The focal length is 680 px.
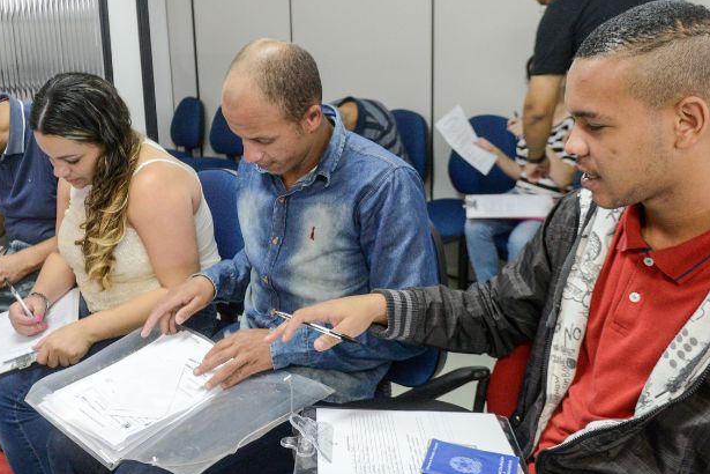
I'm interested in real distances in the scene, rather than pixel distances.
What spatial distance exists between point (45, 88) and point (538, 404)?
4.51ft

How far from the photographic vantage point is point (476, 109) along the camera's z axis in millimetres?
3596

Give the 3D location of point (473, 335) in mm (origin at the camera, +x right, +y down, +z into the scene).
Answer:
(216, 180, 1263)

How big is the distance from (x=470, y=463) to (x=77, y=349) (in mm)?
1016

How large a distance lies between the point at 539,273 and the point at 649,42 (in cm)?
45

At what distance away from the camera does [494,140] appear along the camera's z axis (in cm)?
342

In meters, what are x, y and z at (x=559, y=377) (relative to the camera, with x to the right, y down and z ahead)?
(0.34, 0.23, 1.16)

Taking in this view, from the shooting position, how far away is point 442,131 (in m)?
3.14

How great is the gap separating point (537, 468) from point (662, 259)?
1.27 feet

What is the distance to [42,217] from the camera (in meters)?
2.25

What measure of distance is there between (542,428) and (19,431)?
1215mm

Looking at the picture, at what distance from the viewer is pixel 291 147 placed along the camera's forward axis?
138cm

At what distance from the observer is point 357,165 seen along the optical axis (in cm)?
140

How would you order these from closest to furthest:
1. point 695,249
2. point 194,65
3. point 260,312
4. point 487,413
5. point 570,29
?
1. point 695,249
2. point 487,413
3. point 260,312
4. point 570,29
5. point 194,65

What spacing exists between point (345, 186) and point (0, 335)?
1.02 m

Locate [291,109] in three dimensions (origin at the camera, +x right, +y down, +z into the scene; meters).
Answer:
(-0.13, -0.25, 1.35)

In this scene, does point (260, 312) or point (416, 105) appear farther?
point (416, 105)

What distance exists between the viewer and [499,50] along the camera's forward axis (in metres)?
3.43

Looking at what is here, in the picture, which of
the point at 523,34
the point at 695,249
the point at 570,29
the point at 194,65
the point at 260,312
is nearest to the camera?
the point at 695,249

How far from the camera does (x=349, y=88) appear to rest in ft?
13.8

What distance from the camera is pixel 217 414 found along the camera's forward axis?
46.9 inches

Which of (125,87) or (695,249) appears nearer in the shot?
(695,249)

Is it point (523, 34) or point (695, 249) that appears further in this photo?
point (523, 34)
